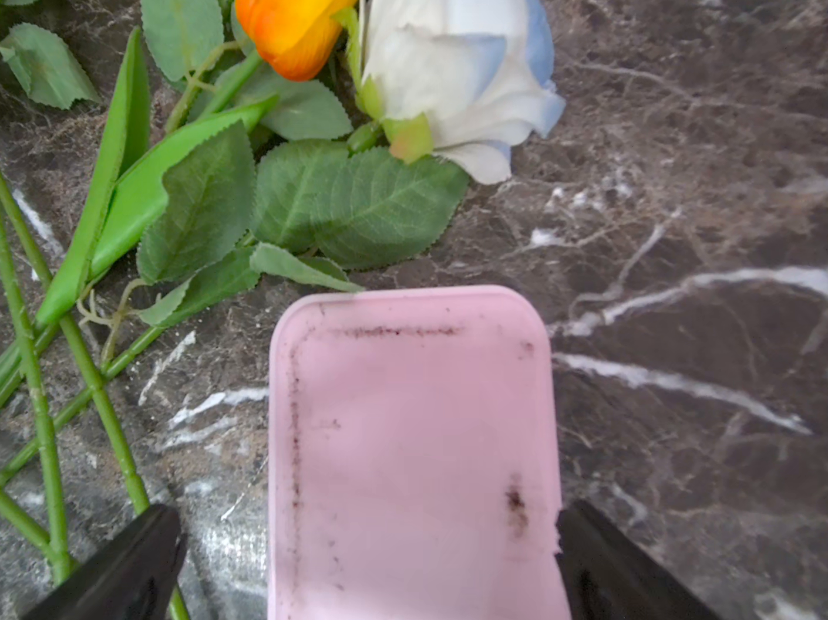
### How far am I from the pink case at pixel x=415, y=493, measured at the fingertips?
~3.1 cm

